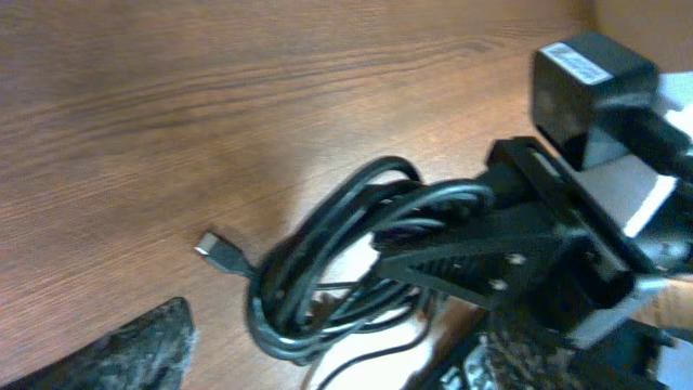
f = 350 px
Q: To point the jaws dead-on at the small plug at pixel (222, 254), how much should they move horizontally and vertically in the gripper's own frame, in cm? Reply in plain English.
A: Go 9.2 cm to the left and 8.2 cm down.
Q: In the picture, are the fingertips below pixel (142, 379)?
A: No.
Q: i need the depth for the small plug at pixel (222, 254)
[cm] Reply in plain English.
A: Roughly 26.1 cm from the viewpoint.
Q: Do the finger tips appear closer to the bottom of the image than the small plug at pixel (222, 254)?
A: Yes.
